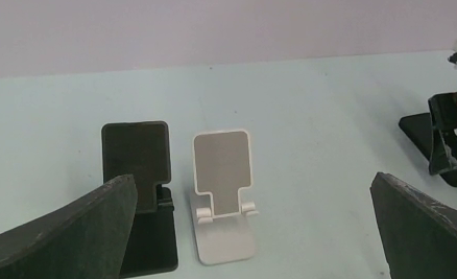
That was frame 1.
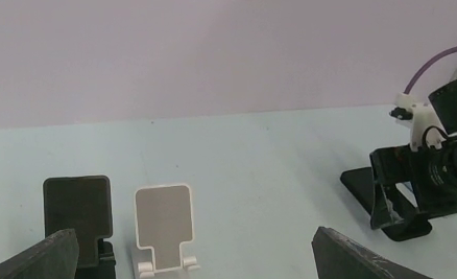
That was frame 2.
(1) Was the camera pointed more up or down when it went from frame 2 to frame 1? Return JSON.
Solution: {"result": "down"}
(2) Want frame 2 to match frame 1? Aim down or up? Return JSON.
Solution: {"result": "down"}
